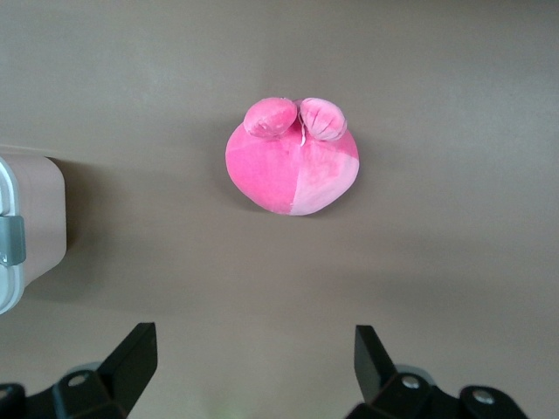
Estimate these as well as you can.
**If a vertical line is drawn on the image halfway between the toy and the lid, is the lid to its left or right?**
Left

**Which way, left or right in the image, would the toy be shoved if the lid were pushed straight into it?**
Right

